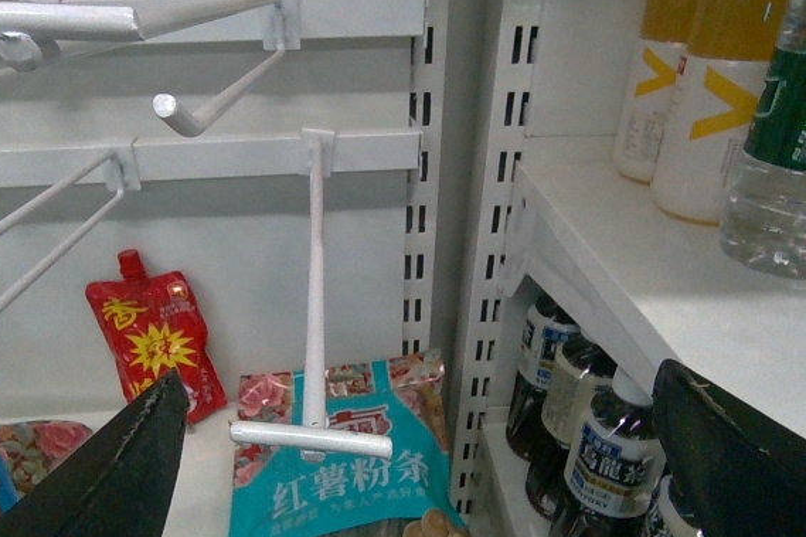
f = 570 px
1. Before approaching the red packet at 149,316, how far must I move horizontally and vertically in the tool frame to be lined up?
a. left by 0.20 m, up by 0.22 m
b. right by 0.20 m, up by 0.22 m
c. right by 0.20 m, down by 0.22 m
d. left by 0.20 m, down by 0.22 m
d
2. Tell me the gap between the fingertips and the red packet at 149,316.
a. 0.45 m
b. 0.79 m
a
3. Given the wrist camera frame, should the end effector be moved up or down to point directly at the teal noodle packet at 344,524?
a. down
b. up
a
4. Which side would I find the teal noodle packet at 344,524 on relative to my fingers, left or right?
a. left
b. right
a
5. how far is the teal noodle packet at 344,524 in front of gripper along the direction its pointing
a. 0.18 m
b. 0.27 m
a
